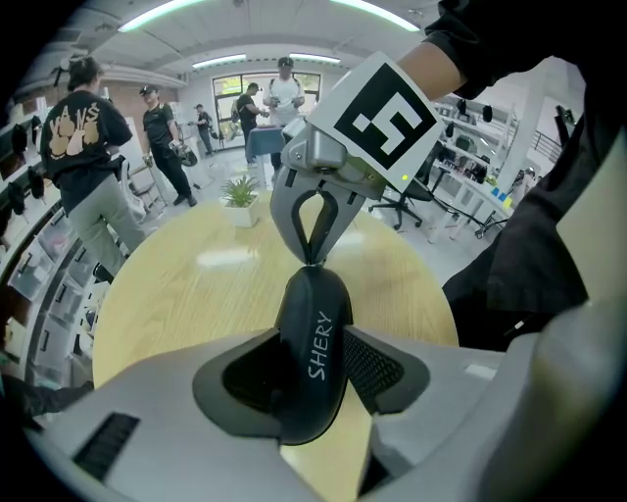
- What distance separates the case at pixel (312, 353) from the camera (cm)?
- The depth is 9.5 cm.
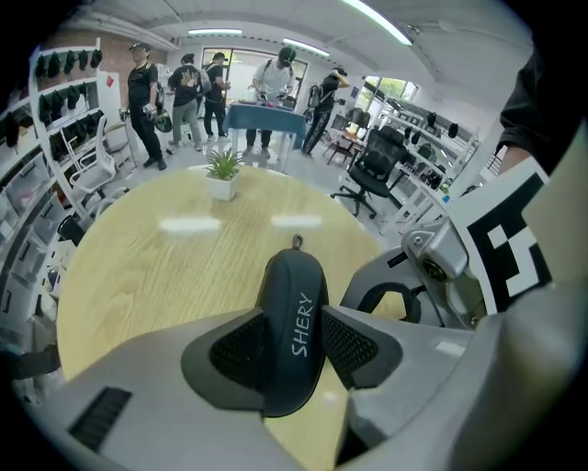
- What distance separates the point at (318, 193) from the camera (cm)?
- The depth is 34.1 cm.
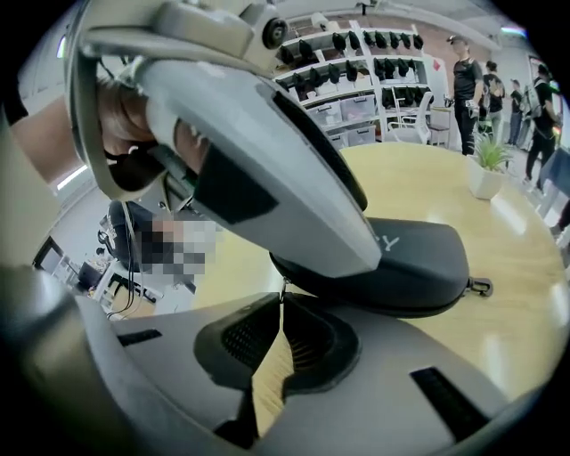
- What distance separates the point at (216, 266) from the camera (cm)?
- The depth is 21.4 cm.
